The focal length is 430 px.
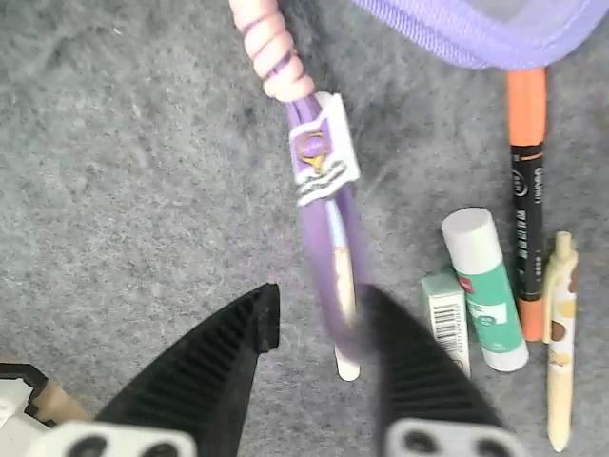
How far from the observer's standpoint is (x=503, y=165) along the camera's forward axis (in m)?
0.179

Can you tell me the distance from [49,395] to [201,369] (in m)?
0.207

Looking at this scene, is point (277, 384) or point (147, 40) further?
point (277, 384)

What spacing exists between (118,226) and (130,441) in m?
0.143

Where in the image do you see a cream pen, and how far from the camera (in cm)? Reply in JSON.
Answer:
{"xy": [559, 343], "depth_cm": 20.8}

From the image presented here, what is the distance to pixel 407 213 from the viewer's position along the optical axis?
18.9cm

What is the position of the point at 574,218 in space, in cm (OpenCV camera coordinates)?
(11.5, -0.5, 19.0)

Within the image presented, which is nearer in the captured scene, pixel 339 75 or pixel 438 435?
pixel 438 435

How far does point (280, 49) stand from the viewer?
0.472ft

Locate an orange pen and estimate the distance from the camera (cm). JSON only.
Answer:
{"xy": [527, 114], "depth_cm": 15.8}

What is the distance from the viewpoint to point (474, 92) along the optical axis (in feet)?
0.550

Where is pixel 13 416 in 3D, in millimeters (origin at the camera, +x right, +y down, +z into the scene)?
(-167, 104, 237)

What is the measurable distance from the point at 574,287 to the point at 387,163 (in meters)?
0.103

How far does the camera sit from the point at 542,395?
0.235 m

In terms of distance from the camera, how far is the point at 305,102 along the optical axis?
0.149 m

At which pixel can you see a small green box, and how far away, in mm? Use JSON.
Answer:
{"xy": [446, 319], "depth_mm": 194}

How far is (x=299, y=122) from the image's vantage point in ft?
0.493

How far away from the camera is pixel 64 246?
20.1 centimetres

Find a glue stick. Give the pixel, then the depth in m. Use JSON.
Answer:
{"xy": [484, 285], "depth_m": 0.183}

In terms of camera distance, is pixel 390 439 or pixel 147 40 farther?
pixel 147 40
